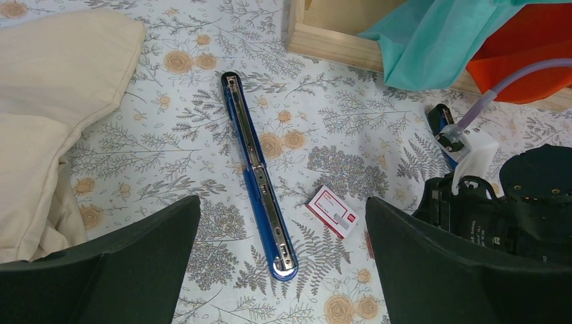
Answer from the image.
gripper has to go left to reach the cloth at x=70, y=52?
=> Yes.
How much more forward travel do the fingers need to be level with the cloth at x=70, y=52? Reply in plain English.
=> The remaining forward travel before the fingers are even with the cloth at x=70, y=52 is 27.0 cm.
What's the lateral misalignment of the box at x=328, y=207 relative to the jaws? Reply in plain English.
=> The horizontal offset in the image from the tool tip to the box at x=328, y=207 is 5.8 cm to the right.
